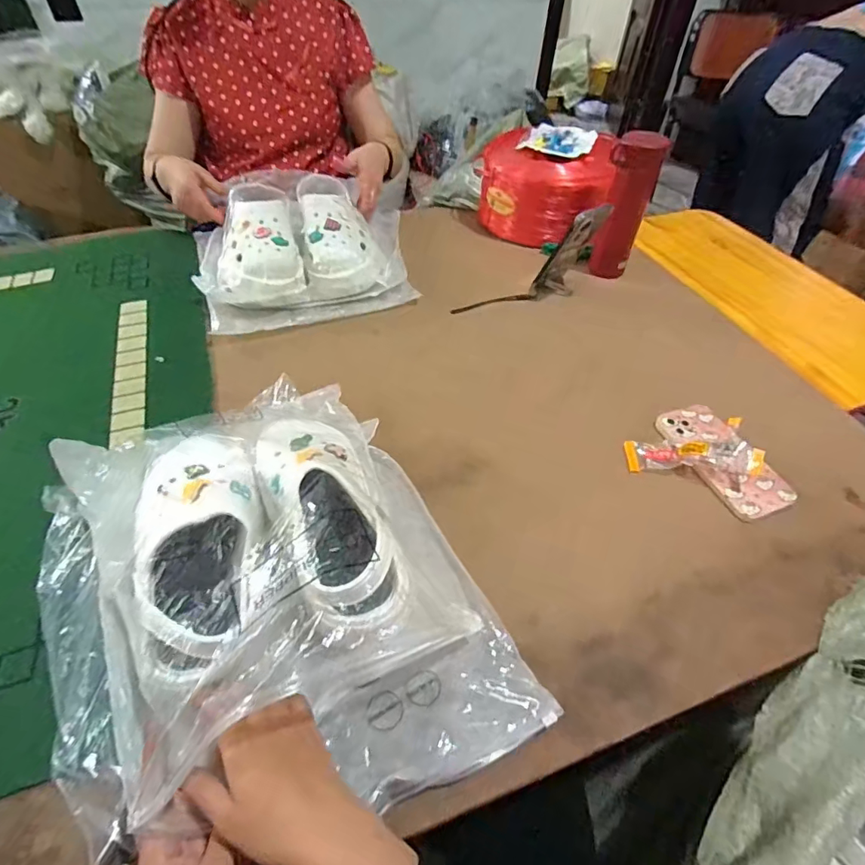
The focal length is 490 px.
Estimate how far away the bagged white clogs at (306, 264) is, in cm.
83.5
